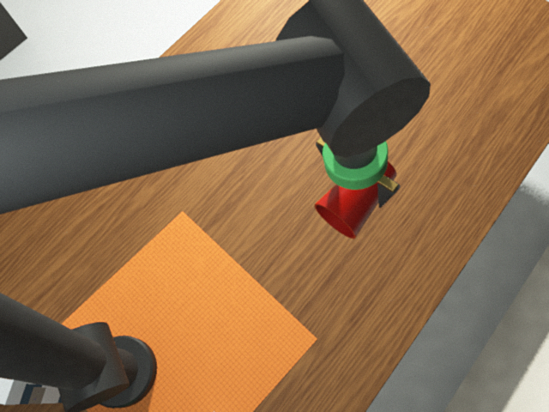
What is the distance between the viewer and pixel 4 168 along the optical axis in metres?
0.241

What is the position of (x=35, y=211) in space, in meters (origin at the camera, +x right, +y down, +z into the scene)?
(-0.537, 0.013, 1.027)

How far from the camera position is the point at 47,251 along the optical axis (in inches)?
38.90

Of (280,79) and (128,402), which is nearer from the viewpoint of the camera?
(280,79)

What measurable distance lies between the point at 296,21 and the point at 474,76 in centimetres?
86.6

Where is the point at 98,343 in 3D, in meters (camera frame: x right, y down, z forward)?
(-0.274, 0.214, 0.710)

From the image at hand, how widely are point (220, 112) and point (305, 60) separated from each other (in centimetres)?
8.4

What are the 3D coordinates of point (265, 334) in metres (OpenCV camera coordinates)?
(-0.018, 0.252, 0.896)

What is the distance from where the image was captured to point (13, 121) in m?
0.242

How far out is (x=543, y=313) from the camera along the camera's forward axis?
1.160m

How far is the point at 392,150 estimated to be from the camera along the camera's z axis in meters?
1.036

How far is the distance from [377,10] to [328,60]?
96.0 centimetres

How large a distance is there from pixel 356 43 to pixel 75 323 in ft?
2.687

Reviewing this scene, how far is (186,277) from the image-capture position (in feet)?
3.112

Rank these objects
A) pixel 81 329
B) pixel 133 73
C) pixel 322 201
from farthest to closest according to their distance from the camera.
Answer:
pixel 81 329 → pixel 322 201 → pixel 133 73

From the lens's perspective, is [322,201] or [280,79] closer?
[280,79]

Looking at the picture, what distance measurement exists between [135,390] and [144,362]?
0.166 ft

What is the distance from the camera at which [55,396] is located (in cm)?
80.9

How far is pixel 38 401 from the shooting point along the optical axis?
758 mm

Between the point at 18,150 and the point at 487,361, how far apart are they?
1.384 m

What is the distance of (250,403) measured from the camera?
84.9 centimetres

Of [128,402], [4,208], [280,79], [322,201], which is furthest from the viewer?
[128,402]
